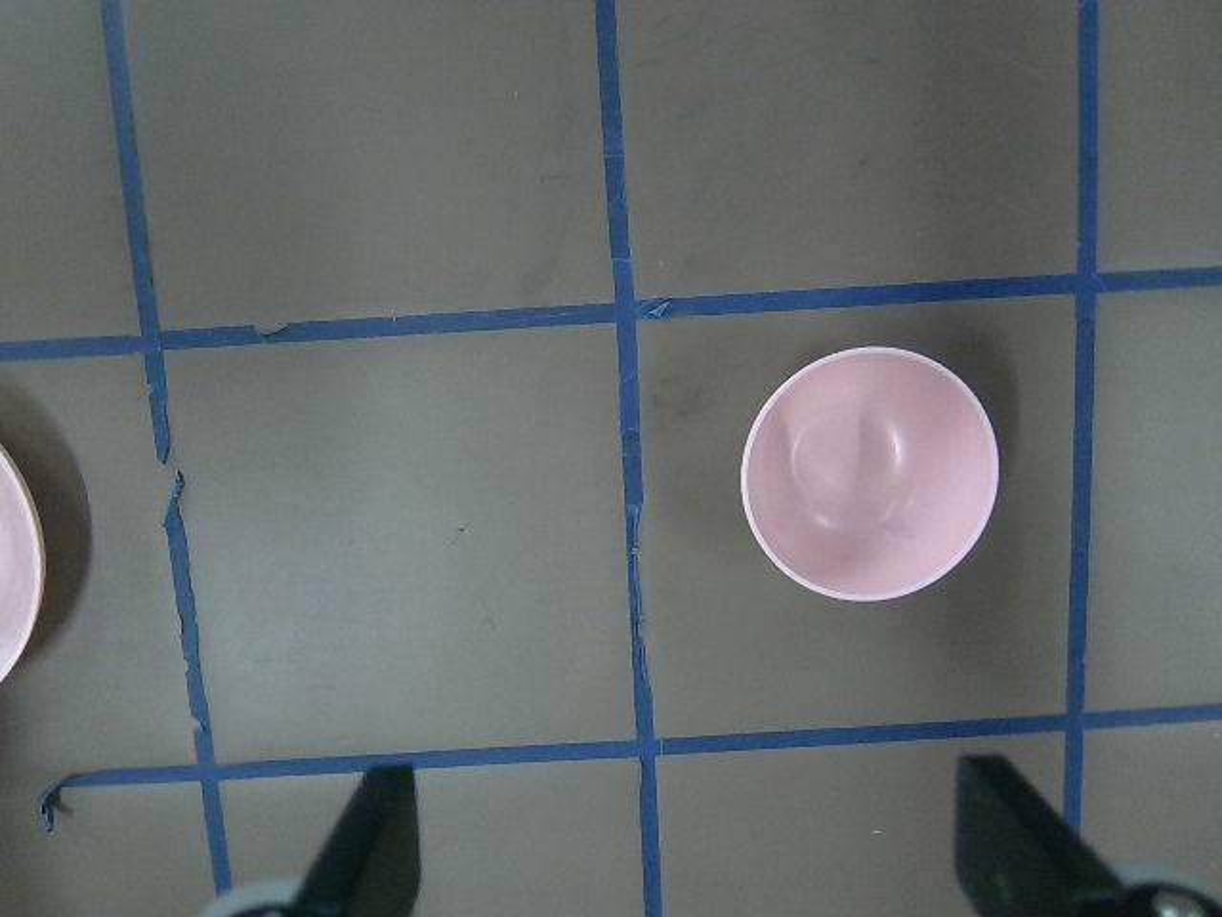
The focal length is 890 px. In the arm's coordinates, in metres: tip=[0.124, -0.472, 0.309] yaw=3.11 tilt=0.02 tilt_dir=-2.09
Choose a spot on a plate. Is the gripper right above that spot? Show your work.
Plate: at (12, 566)
Spot straight below the gripper: (637, 520)
Gap right in the picture ~ -0.325 m
Gap up in the picture ~ -0.014 m
Picture right, in the arm's axes = (cos(yaw), sin(yaw)) = (cos(3.11), sin(3.11)) = (-1.000, 0.032)
Picture up, in the arm's axes = (-sin(yaw), cos(yaw)) = (-0.032, -1.000)
Move = gap right * picture right + gap up * picture up = -0.325 * (-1.000, 0.032) + (-0.014) * (-0.032, -1.000) = (0.325, 0.004) m
Goal = tip + move = (0.124, -0.472) + (0.325, 0.004) = (0.449, -0.468) m
Distance to move = sqrt(0.325**2 + 0.004**2) = 0.325 m
Lined up (within 0.02 m)? 0.325 >= 0.02, so no
